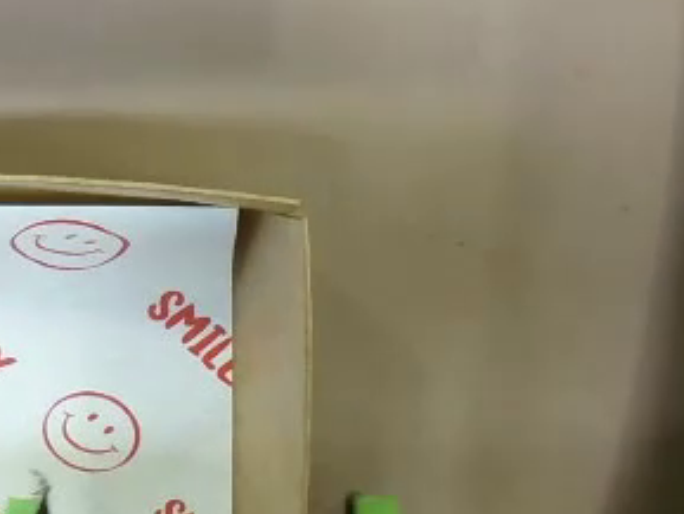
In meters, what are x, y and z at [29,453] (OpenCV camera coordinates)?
(-0.058, 0.037, 0.152)

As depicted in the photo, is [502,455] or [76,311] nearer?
[76,311]

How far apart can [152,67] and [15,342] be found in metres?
0.053

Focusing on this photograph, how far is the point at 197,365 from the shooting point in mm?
147

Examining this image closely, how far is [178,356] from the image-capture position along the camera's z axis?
14.6cm

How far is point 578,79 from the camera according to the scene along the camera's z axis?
0.136 m

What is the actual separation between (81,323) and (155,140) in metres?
0.034

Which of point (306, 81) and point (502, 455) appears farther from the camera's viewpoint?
point (502, 455)

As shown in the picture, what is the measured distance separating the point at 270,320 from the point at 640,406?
2.96 inches

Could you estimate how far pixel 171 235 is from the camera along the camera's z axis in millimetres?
132

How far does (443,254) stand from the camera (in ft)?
0.474

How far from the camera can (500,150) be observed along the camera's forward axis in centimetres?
13.9

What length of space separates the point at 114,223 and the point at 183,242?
1.1 centimetres

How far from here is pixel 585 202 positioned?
14.4cm

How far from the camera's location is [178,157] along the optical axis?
13.5 centimetres

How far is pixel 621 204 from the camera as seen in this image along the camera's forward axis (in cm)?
14.4

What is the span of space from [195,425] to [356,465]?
3.1 centimetres

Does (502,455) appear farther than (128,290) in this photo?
Yes

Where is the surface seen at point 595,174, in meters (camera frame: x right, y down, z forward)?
(0.043, -0.014, 0.142)

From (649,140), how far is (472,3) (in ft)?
0.127

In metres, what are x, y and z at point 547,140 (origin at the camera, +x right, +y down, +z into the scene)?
(0.034, -0.019, 0.139)
